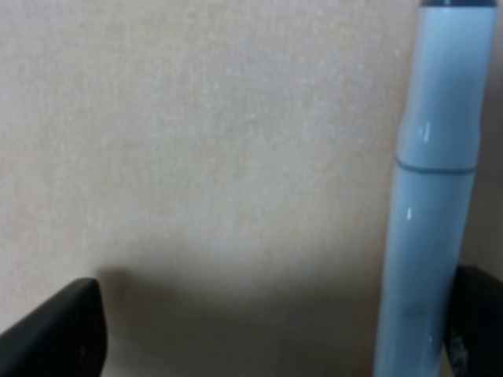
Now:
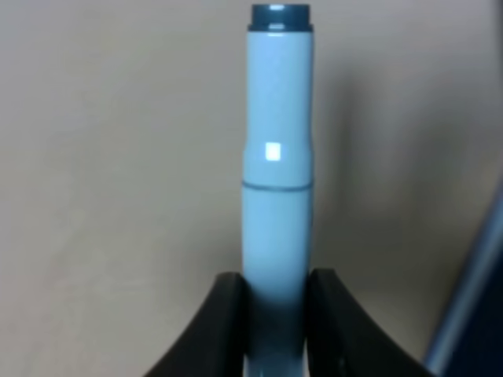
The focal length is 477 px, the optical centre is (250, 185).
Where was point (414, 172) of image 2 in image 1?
out of view
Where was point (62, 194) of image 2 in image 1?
[142, 213]
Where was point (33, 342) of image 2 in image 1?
out of view
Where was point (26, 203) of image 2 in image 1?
[82, 216]
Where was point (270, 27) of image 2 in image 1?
moved
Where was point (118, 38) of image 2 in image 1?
out of view
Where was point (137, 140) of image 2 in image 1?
[285, 150]
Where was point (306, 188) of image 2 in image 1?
moved
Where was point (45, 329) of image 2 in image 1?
out of view
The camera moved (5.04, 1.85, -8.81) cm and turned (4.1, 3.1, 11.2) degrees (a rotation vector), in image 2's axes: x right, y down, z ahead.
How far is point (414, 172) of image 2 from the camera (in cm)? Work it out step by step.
In image 1: out of view, so can't triangulate
Estimated depth ~ 22.9 cm
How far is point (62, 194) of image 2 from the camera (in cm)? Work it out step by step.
In image 1: (142, 213)
Lens distortion: small
With the camera's turn undone = (142, 213) rotated by (-4.1, -3.1, -11.2) degrees = (125, 271)
Parallax in y = 271 - 194 = 77 px
Pixels from centre = 271 - 185 = 86 px
Depth = (focal length * move down - pixels from centre * move ahead) / parallax = (477 * 1.85 - 86 * (-8.81)) / 77 = (882.45 - (-757.66)) / 77 = 1640.11 / 77 = 21.3 cm
